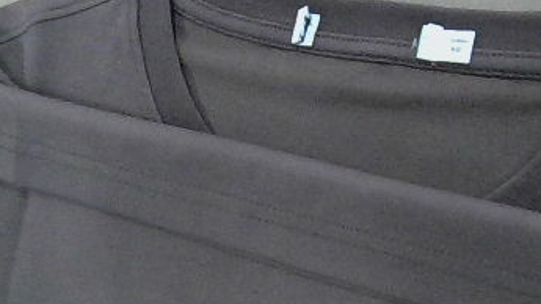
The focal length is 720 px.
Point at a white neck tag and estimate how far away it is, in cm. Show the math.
Location: (441, 46)
Edges: (417, 40), (472, 46)
Size in pixels = √((472 − 417)² + (46 − 40)²) = 55 px
Physical size ≈ 2.0 cm
Depth = focal length × physical size / size in pixels = 720 × 2.0 / 55 = 26.2 cm
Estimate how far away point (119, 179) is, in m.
0.308
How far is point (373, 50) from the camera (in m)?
0.275
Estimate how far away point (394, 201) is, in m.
0.268
